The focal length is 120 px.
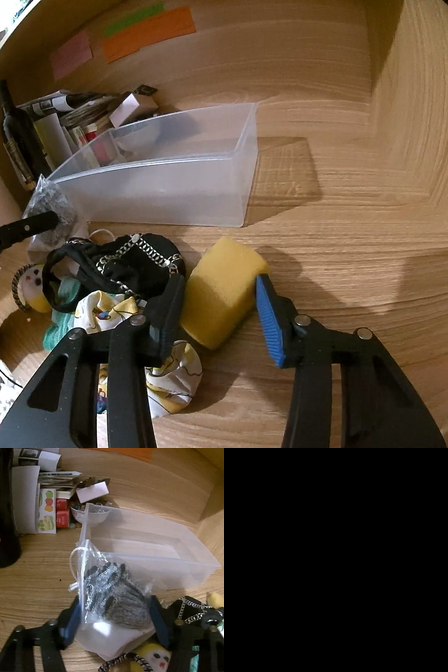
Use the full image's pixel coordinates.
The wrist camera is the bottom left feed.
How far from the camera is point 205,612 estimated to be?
0.11 metres

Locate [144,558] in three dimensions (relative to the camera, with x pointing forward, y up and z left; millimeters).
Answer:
(133, 2, -35)

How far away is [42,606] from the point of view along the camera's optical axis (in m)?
0.14

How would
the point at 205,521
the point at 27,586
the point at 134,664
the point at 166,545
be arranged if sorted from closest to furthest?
the point at 134,664 < the point at 27,586 < the point at 166,545 < the point at 205,521

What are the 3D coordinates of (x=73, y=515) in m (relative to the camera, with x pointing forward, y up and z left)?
(0.287, 0.110, 0.097)

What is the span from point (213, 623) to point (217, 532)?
432 millimetres

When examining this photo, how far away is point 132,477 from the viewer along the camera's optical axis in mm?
305

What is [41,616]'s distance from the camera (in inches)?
4.96

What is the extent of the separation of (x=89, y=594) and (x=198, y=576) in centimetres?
19.8

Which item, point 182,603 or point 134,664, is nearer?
point 134,664

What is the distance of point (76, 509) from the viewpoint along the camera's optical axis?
26.2 cm

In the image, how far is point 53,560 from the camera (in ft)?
0.67

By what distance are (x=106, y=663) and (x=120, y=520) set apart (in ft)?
0.84

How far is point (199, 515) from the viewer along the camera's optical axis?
0.42 metres

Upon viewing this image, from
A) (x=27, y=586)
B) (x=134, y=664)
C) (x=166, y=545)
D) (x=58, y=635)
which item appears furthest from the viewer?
(x=166, y=545)

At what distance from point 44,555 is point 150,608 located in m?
0.20

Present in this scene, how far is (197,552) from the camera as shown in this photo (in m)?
0.24

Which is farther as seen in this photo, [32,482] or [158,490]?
[158,490]

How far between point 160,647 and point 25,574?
214 millimetres

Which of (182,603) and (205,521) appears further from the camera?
(205,521)

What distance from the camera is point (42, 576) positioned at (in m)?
0.17

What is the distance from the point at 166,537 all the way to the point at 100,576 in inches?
10.55

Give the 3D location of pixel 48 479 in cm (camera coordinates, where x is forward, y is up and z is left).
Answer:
(17.3, 15.0, 11.8)
